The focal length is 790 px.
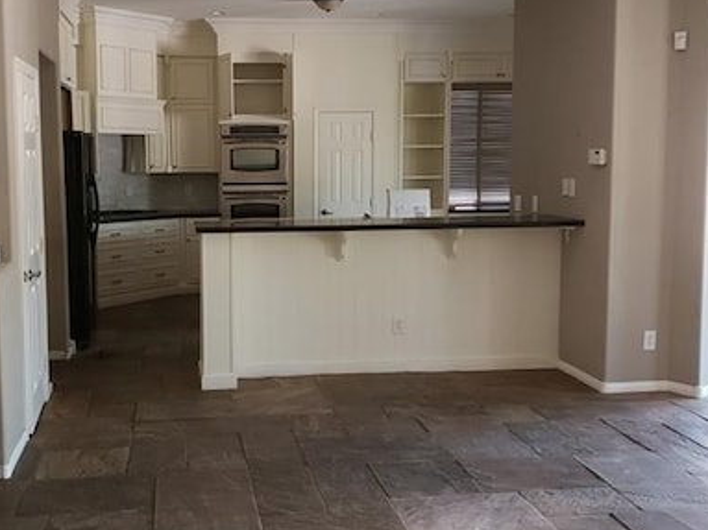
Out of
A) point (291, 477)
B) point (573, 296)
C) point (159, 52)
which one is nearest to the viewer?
point (291, 477)

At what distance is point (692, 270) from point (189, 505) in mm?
3337

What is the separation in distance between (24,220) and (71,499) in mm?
1462

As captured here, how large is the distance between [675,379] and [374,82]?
450cm

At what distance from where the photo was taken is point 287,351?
5.28 metres

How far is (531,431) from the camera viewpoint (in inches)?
171

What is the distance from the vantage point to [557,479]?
147 inches

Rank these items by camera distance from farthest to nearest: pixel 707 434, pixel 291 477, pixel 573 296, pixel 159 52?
pixel 159 52 → pixel 573 296 → pixel 707 434 → pixel 291 477

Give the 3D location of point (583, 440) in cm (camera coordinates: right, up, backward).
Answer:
(117, -90, -424)

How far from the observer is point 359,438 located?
13.6 feet

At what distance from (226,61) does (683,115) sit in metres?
4.71

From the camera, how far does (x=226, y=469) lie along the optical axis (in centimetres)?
368

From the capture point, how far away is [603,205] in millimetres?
5005

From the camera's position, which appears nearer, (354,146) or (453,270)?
(453,270)

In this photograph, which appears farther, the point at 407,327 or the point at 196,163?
the point at 196,163

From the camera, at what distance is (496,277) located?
5506 millimetres

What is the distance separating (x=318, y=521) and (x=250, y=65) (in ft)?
20.1

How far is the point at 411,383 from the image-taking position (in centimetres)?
519

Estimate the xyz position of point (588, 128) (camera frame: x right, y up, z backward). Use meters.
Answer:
(1.47, 0.87, -5.10)

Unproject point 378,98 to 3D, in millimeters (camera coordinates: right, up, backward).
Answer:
(247, 1770, -8355)

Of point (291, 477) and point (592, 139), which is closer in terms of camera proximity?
point (291, 477)

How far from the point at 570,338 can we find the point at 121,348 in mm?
3251

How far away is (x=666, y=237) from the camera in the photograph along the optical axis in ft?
16.5
